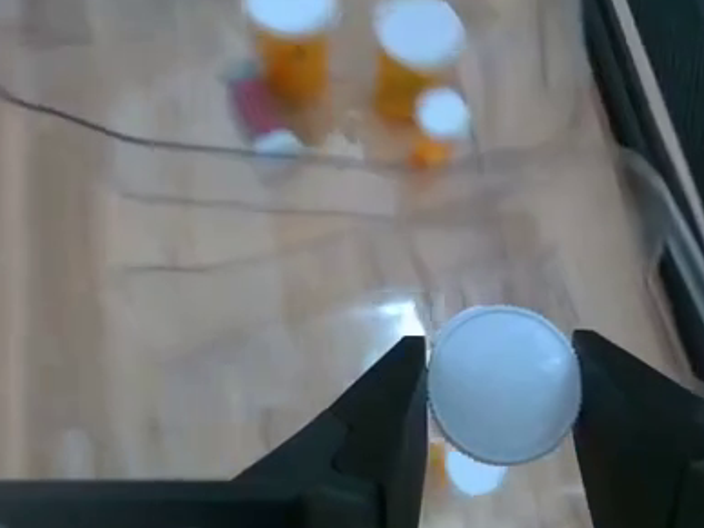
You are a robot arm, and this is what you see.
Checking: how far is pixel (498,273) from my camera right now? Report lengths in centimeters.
Approximately 35.9 centimeters
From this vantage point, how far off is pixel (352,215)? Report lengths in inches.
Approximately 14.3 inches
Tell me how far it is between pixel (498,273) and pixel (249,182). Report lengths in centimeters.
Approximately 16.2 centimeters
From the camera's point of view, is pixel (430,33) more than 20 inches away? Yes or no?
No
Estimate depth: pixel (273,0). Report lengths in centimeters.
Approximately 32.7 centimeters
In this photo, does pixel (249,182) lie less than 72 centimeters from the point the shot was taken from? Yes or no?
Yes
